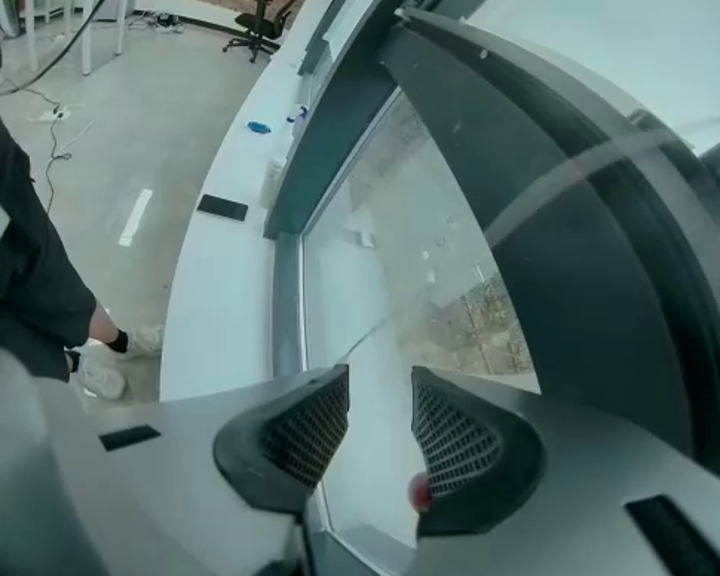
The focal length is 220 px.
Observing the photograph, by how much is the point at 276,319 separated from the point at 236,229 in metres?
0.33

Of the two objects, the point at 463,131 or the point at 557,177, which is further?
the point at 463,131

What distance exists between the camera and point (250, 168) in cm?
76.8

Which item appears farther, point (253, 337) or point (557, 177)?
point (253, 337)

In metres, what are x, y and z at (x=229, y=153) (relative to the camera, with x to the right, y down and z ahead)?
(-0.540, -0.526, 0.747)

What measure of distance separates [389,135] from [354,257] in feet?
0.86

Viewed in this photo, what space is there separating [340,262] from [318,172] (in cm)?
22.9

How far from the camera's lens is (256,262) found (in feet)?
2.19

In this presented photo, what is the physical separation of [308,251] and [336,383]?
60.9 centimetres

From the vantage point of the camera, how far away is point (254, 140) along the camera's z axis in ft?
2.71

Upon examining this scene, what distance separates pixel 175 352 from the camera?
0.48 meters

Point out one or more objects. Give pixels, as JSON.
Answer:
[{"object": "office chair", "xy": [260, 18]}]

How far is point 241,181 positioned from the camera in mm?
732

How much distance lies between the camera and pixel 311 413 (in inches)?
3.35

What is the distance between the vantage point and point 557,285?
90mm

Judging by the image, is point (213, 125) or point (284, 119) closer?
point (284, 119)

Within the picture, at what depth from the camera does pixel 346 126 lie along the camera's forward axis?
0.40 meters

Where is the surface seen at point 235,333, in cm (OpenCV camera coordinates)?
(-33.9, 12.8, 57.8)
